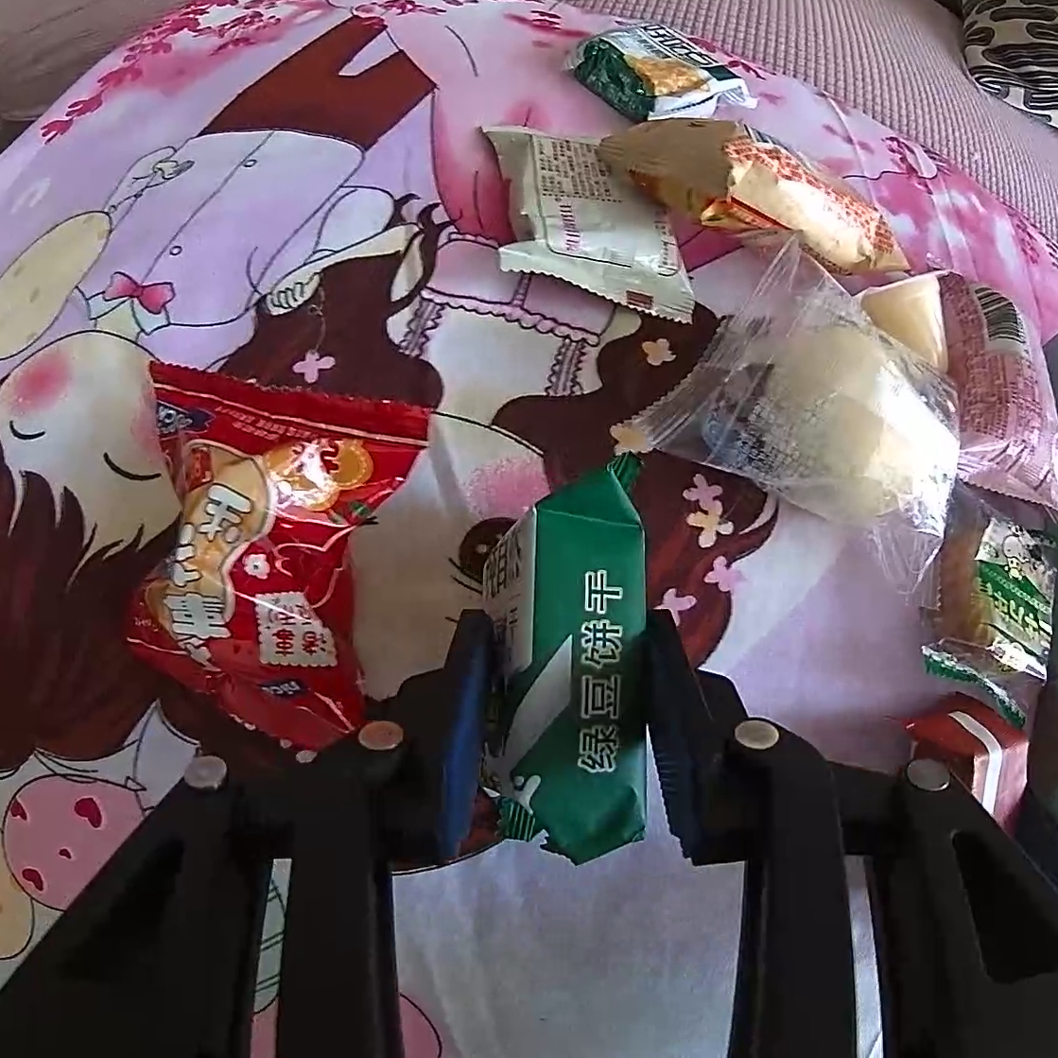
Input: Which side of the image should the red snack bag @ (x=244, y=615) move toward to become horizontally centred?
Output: Right.
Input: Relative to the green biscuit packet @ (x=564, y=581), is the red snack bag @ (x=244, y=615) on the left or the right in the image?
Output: Left.
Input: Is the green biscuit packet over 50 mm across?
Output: No.
